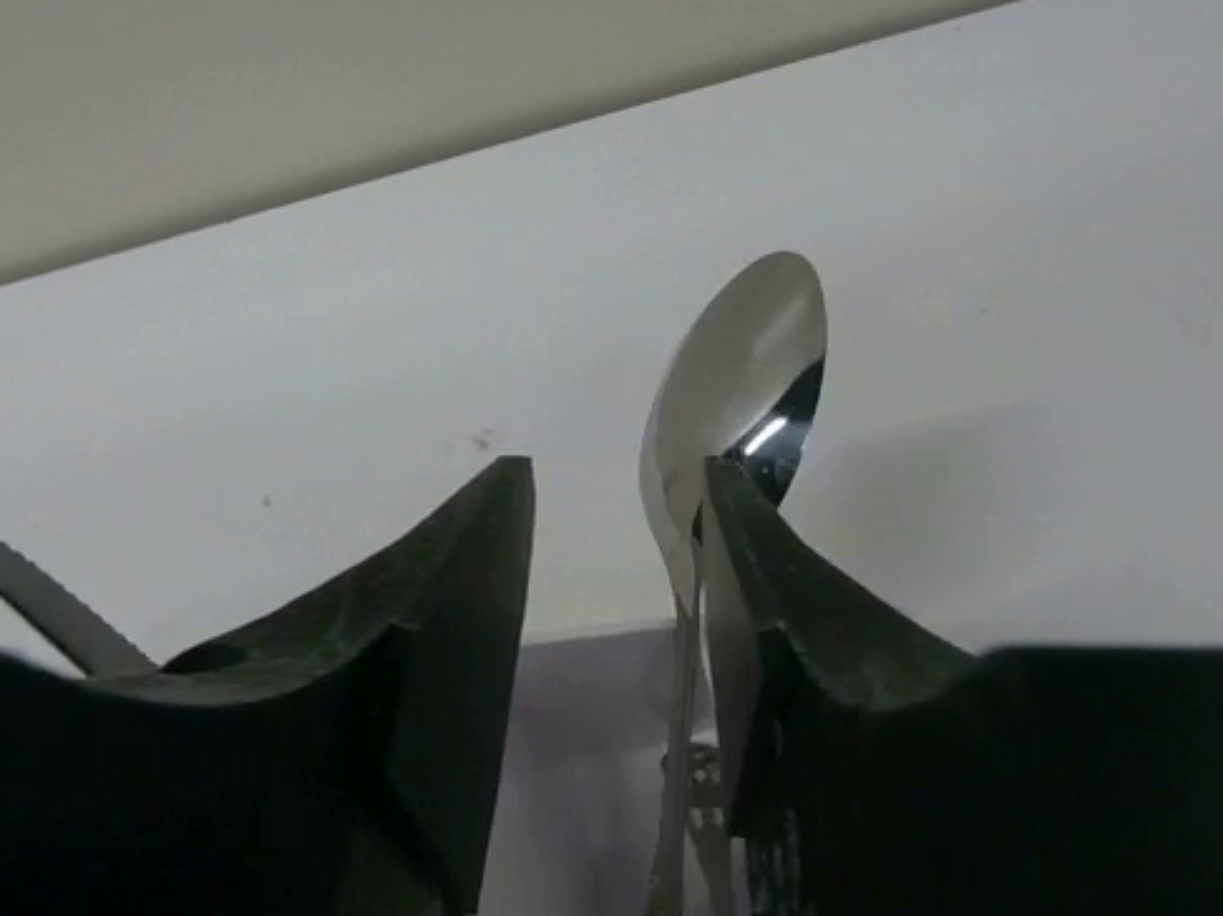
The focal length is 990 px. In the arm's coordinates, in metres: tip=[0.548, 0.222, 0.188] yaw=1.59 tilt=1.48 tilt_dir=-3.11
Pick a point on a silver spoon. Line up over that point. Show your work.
Silver spoon: at (743, 408)
Spot straight below the gripper: (753, 745)
Offset right in the image ≈ 0.016 m
Offset up in the image ≈ 0.034 m
Image right, in the arm's axes = (cos(yaw), sin(yaw)) = (cos(1.59), sin(1.59)) = (-0.019, 1.000)
Image up, in the arm's axes = (-sin(yaw), cos(yaw)) = (-1.000, -0.019)
Move = offset right × image right + offset up × image up = 0.016 × (-0.019, 1.000) + 0.034 × (-1.000, -0.019) = (-0.034, 0.015) m
New position = tip + move = (0.548, 0.222) + (-0.034, 0.015) = (0.514, 0.237) m
Length of the move = √((-0.034)² + 0.015²) = 0.037 m
Lined up before the move (within 0.02 m)? 0.037 ≥ 0.02, so no
